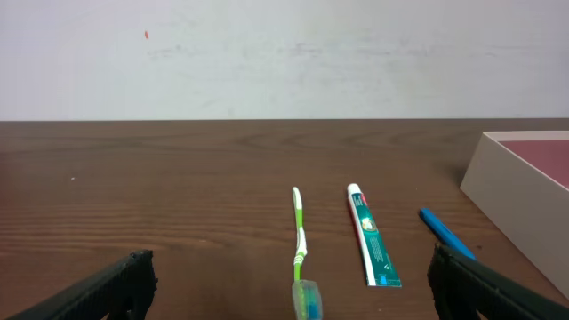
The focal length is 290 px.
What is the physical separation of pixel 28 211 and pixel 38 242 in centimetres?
6.9

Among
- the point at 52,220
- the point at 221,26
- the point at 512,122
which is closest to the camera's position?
the point at 52,220

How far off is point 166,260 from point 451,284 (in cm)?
28.7

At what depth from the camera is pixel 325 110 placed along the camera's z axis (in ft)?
2.028

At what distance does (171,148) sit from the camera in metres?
0.504

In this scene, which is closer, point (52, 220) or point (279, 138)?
point (52, 220)

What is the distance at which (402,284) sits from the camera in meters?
0.281

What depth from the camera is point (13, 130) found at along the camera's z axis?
54.6 cm

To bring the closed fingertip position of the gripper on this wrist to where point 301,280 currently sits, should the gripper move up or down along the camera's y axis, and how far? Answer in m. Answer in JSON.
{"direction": "down", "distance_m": 0.082}

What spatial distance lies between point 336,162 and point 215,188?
7.79 inches

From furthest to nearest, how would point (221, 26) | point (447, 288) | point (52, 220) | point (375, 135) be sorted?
point (375, 135)
point (221, 26)
point (52, 220)
point (447, 288)

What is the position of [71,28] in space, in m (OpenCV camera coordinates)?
(-0.379, -0.233, 0.504)

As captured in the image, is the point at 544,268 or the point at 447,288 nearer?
the point at 447,288

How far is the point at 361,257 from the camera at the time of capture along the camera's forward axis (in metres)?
0.310

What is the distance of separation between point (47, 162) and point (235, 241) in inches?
14.09

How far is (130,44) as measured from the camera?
0.523 m

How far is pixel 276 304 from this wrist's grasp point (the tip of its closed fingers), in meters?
0.191

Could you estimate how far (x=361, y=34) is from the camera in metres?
0.540

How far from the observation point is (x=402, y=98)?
616 mm

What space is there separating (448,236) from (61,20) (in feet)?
2.232

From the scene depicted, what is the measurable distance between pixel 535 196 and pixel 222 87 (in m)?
0.510

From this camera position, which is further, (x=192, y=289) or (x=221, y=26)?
(x=221, y=26)

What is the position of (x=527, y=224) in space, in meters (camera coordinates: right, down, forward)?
(0.260, 0.069, 0.308)

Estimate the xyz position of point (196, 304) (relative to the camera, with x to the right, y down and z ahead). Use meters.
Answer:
(-0.081, 0.129, 0.258)

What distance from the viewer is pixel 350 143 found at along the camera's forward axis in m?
0.533

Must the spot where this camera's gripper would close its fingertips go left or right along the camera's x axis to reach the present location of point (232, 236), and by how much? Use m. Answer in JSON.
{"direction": "left", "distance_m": 0.061}

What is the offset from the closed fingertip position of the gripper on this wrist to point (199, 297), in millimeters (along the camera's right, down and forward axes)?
(-79, 92, 169)
